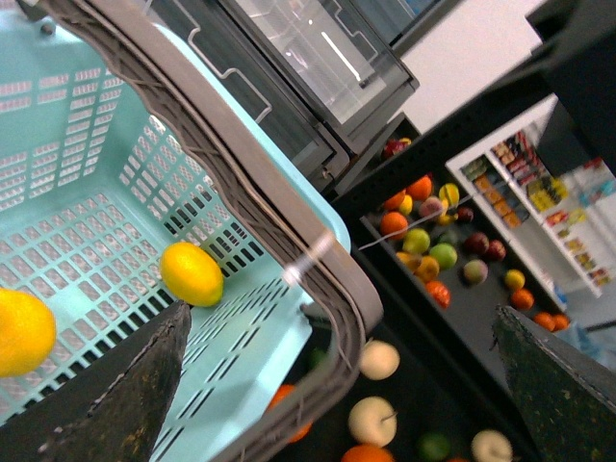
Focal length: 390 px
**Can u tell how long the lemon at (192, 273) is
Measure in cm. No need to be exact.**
~8cm.

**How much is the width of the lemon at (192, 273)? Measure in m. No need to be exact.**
~0.06m.

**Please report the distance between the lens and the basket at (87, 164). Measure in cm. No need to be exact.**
~41cm.

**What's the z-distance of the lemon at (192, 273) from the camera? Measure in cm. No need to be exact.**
~41cm.

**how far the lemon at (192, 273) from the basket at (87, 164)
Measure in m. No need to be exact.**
~0.16m.

